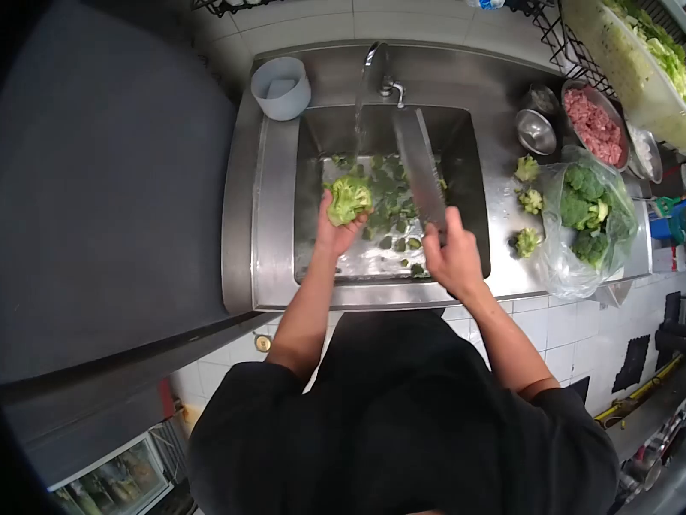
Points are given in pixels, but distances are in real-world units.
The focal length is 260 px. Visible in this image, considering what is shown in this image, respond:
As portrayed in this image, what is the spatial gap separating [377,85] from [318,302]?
620 millimetres

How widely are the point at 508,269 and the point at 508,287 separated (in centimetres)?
5.1

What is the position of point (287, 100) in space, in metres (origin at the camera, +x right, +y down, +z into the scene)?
(-0.163, -0.423, 0.618)

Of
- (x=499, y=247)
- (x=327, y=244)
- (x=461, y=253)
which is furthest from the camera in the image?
(x=499, y=247)

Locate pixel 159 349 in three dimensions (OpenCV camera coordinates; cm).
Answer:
(-30.9, 15.1, 34.0)

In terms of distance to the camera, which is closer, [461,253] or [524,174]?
[461,253]

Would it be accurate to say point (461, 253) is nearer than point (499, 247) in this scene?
Yes

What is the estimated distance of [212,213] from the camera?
0.508 m

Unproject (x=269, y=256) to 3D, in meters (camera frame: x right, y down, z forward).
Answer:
(-0.192, -0.001, 0.665)

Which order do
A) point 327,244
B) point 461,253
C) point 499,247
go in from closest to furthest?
point 461,253, point 327,244, point 499,247

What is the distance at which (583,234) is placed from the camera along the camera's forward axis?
0.514 meters

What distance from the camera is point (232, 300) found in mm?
558

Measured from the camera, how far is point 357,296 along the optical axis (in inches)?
25.71

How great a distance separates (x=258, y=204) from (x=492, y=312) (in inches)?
23.75

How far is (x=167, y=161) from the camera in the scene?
46.6 centimetres

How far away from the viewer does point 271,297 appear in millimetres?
657

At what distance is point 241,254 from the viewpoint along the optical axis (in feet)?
2.033

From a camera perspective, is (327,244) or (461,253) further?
(327,244)

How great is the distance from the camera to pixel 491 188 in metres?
0.620

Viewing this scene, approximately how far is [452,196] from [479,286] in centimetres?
71.6

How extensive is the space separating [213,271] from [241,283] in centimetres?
11.2

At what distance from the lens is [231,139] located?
53.3 cm

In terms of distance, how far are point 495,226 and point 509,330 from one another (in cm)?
38.2
